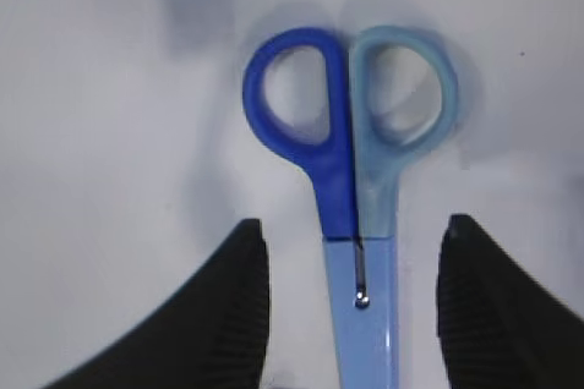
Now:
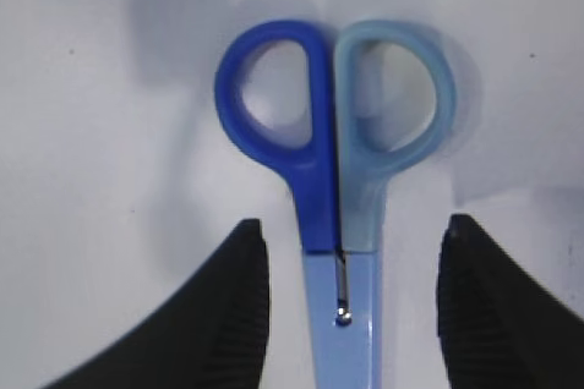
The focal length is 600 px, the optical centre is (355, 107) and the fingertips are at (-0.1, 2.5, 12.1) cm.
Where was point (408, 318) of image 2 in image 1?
[422, 302]
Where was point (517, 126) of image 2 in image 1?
[517, 120]
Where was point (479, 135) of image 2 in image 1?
[483, 125]
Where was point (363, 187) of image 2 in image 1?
[378, 178]
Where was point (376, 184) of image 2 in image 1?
[389, 175]
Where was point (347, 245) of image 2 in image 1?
[364, 232]
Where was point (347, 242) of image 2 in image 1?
[364, 229]
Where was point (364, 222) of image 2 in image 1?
[379, 210]
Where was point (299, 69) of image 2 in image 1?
[317, 71]
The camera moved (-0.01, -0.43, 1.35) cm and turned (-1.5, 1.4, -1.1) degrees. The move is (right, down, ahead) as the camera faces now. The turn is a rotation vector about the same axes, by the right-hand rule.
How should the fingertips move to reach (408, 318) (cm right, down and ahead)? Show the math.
In image 1: (422, 302)
Lens distortion: small
With the camera's turn undone = (422, 302) rotated by (1.5, -1.4, 1.1) degrees = (403, 285)
Parallax in y = 285 − 318 = -33 px
Pixels from centre = 285 − 107 = 178 px
Depth = (focal length × move down − pixels from centre × move ahead) ÷ parallax = (600 × (-0.43) − 178 × 1.35) ÷ (-33) = (-258 − 240.3) ÷ (-33) = -498.3 ÷ (-33) = 15.1 cm
Right of the camera = (x − centre x) × depth ÷ focal length = (408 − 355) × 15.1 ÷ 600 = 1.3 cm
Down from the camera = (y − centre y) × depth ÷ focal length = (318 − 107) × 15.1 ÷ 600 = 5.3 cm
Offset = (right, down, depth) − fingertips = (1.3, 5.3, 15.1) − (-0.1, 2.5, 12.1) = (1.4, 2.8, 3.0) cm
Would closing now pinch that exact spot? no
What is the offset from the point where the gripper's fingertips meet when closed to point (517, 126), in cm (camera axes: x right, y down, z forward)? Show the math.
In image 1: (517, 120)
Lens distortion: small
With the camera's turn undone = (517, 120) rotated by (1.5, -1.4, 1.1) degrees = (501, 107)
Parallax in y = 107 − 126 = -19 px
Pixels from centre = 107 − 107 = 0 px
Depth = (focal length × move down − pixels from centre × move ahead) ÷ parallax = (600 × (-0.43) − 0 × 1.35) ÷ (-19) = (-258 − 0) ÷ (-19) = -258 ÷ (-19) = 13.6 cm
Right of the camera = (x − centre x) × depth ÷ focal length = (517 − 355) × 13.6 ÷ 600 = 3.7 cm
Down from the camera = (y − centre y) × depth ÷ focal length = (126 − 107) × 13.6 ÷ 600 = 0.4 cm
Offset = (right, down, depth) − fingertips = (3.7, 0.4, 13.6) − (-0.1, 2.5, 12.1) = (3.8, -2.1, 1.5) cm
Would closing now pinch that exact spot? no
